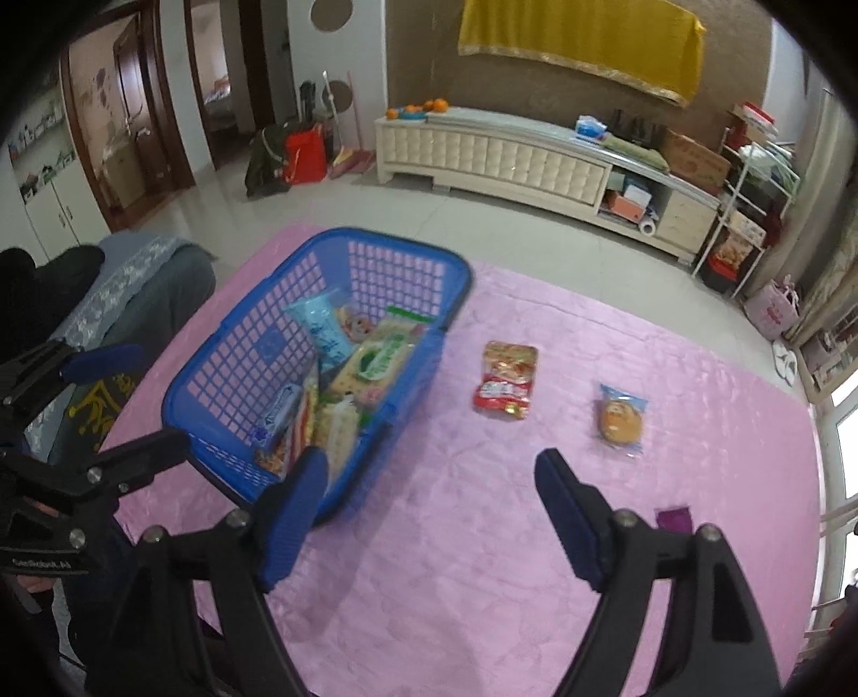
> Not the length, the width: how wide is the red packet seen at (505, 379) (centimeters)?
5.8 centimeters
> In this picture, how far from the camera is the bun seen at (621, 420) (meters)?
0.302 meters
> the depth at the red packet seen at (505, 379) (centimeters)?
35.0 centimeters
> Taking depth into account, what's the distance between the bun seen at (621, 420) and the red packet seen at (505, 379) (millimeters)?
136 millimeters
